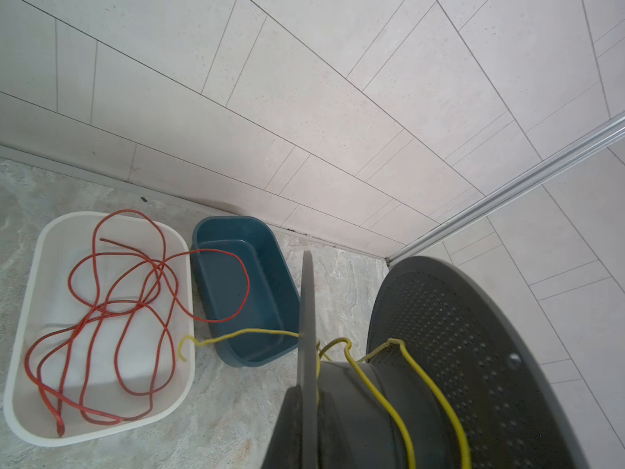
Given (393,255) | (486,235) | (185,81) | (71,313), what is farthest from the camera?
(393,255)

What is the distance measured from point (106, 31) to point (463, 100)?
53.9 centimetres

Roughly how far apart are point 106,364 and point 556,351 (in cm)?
86.0

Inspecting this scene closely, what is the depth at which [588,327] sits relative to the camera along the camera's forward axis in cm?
57.0

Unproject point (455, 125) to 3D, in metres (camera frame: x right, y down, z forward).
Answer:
(0.277, -0.195, 0.531)

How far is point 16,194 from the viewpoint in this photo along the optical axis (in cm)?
34.4

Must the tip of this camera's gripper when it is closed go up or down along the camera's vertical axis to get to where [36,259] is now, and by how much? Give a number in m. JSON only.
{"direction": "up", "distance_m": 0.031}

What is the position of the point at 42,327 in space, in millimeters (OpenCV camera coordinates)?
(-313, 101, 285)

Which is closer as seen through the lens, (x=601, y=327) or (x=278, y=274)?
(x=278, y=274)

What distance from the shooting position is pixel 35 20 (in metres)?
0.291

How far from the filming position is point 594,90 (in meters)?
0.525

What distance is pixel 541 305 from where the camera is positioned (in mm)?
632

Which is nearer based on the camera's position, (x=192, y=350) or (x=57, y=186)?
(x=192, y=350)

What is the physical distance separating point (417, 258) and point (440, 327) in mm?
39

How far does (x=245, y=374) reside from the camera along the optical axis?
0.413 metres

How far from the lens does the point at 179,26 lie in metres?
0.325

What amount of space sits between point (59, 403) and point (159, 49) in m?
0.406

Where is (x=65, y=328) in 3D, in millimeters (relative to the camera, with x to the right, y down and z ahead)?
(-301, 106, 301)

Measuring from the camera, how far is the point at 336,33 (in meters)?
0.367

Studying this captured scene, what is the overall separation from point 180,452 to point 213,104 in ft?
1.491

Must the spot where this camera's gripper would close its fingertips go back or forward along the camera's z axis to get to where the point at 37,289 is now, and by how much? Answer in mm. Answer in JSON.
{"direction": "forward", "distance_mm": 175}

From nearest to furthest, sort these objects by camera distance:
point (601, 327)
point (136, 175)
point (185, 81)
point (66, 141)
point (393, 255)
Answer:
point (185, 81)
point (66, 141)
point (136, 175)
point (601, 327)
point (393, 255)

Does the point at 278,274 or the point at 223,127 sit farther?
the point at 278,274

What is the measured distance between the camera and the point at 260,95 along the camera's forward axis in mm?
410

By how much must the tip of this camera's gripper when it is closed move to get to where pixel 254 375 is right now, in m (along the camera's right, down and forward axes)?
(-0.093, 0.164, 0.330)

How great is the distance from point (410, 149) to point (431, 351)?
507 millimetres

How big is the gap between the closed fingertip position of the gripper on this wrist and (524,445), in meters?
0.066
